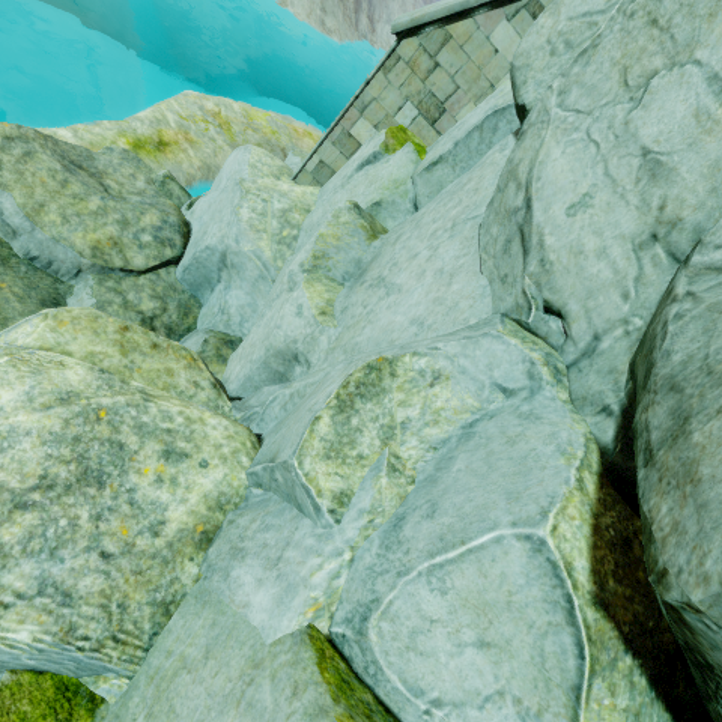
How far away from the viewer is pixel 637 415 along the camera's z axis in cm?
183

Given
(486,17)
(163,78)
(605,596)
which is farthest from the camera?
(163,78)

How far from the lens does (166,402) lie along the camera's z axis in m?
3.30

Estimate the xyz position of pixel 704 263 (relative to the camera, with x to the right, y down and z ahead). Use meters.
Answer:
(1.49, -0.42, 2.05)

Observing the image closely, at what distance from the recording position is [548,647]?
184 centimetres

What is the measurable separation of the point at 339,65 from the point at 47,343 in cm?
3393

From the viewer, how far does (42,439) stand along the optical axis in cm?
275

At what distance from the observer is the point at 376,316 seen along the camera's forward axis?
468 cm

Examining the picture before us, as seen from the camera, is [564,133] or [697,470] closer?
[697,470]

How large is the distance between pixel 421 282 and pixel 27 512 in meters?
3.33

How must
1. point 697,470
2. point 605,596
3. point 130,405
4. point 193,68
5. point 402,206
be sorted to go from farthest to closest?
point 193,68 → point 402,206 → point 130,405 → point 605,596 → point 697,470

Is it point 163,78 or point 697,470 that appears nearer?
point 697,470

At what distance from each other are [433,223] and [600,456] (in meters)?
3.26

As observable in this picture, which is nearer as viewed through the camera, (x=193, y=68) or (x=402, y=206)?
(x=402, y=206)

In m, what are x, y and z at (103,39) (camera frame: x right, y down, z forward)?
(-9.67, -12.05, 18.76)

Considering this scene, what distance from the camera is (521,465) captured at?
90.4 inches

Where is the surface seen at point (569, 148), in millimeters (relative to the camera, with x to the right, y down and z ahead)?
(1357, -1378, 3119)

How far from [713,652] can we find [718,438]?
52 centimetres

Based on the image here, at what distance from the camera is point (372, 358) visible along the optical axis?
295 centimetres

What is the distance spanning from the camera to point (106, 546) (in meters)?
2.73

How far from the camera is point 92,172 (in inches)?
344

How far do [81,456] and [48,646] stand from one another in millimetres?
966

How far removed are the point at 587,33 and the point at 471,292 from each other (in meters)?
2.32
